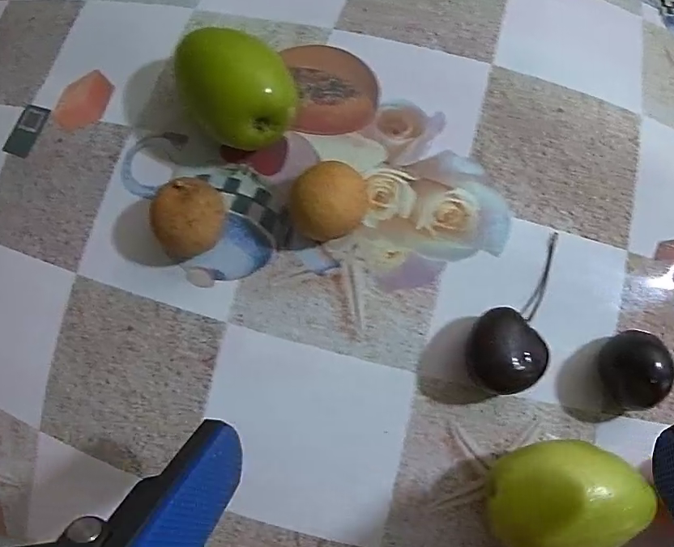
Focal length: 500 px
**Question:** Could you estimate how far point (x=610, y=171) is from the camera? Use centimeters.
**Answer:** Point (x=610, y=171) sits about 16.7 centimetres away.

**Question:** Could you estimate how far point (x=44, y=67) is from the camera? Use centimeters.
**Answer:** Point (x=44, y=67) sits about 19.7 centimetres away.

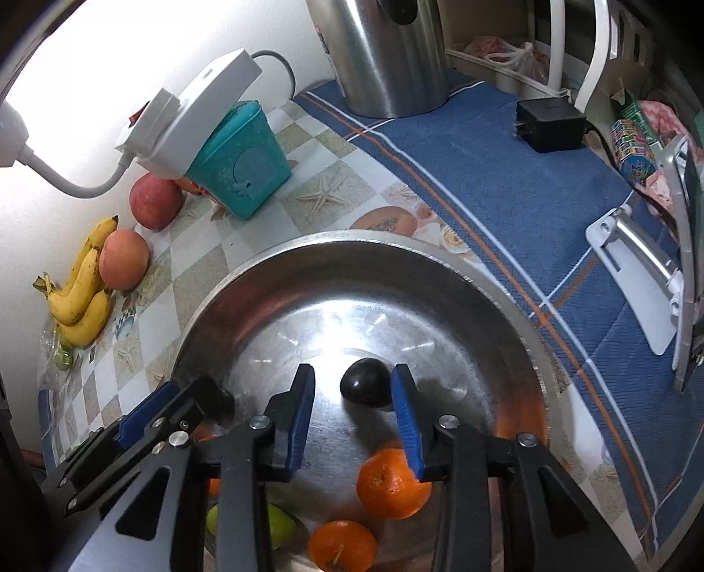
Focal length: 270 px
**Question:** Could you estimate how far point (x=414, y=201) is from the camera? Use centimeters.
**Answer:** Point (x=414, y=201) sits about 18.1 centimetres away.

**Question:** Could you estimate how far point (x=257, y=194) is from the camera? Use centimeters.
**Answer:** Point (x=257, y=194) sits about 21.1 centimetres away.

